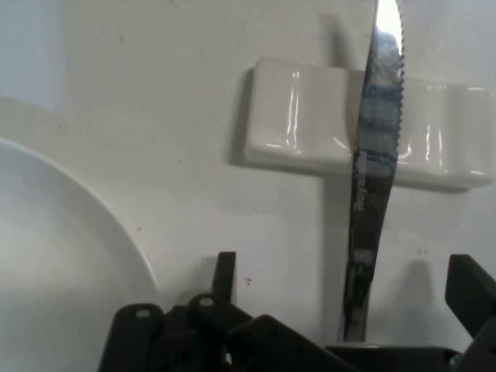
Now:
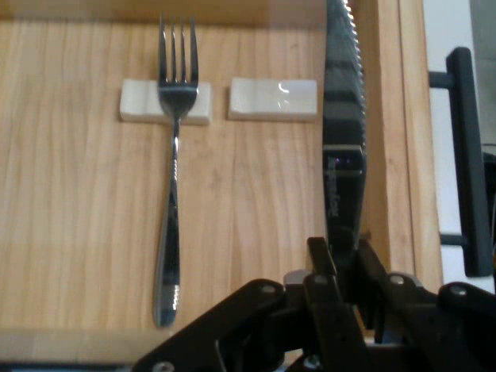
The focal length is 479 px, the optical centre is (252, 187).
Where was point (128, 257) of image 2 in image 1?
out of view
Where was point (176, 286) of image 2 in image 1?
out of view
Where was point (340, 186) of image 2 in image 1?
moved
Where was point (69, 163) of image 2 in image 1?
out of view
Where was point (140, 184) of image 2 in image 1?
out of view
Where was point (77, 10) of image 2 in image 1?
out of view
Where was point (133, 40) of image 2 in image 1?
out of view
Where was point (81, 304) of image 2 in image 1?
out of view
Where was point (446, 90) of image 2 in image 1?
out of view
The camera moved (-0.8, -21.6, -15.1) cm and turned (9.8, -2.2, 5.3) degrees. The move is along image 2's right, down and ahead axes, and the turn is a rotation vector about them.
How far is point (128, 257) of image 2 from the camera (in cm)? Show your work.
Match in image 1: out of view, so can't triangulate
Estimated depth ≈ 38.5 cm
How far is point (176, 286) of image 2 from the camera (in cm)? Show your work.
Match in image 1: out of view, so can't triangulate
Estimated depth ≈ 37.5 cm
